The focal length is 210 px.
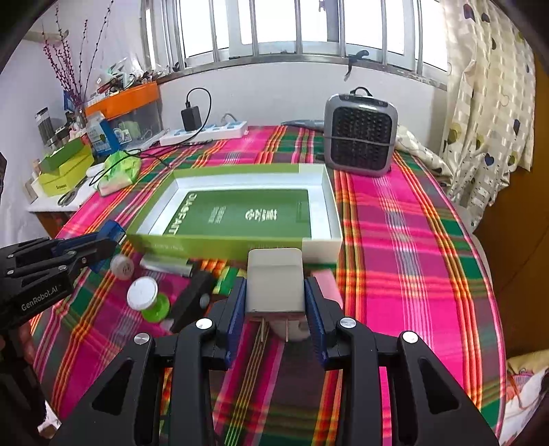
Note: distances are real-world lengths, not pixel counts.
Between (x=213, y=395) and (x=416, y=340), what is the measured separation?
5.76 inches

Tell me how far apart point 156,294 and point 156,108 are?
77.5 cm

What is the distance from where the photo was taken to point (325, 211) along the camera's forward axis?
0.263m

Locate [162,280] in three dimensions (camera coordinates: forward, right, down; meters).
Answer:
(0.201, -0.119, 0.054)

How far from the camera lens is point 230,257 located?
0.691 feet

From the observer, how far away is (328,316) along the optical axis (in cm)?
7.8

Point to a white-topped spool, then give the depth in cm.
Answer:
[144, 296], 15.3 cm

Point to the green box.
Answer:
[329,206]

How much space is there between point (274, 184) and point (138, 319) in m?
0.253

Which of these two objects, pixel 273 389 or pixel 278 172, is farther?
pixel 278 172

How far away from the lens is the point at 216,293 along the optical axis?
6.32 inches

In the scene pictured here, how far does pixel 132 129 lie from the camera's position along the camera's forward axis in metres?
0.544

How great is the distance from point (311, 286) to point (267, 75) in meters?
0.687

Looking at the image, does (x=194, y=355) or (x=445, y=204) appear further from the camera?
(x=445, y=204)

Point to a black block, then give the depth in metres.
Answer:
(195, 298), 0.160 metres

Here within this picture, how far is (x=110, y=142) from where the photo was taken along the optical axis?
528 mm

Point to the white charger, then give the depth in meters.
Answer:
(275, 281), 0.114 meters

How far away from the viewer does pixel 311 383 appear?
12.7cm

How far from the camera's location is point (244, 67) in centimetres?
53.1

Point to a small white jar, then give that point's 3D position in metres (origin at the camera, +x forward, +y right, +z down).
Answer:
[121,266], at (0.189, -0.169, 0.040)

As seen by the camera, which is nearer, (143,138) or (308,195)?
(308,195)

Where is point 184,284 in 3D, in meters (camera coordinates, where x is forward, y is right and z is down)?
(0.198, -0.090, 0.055)
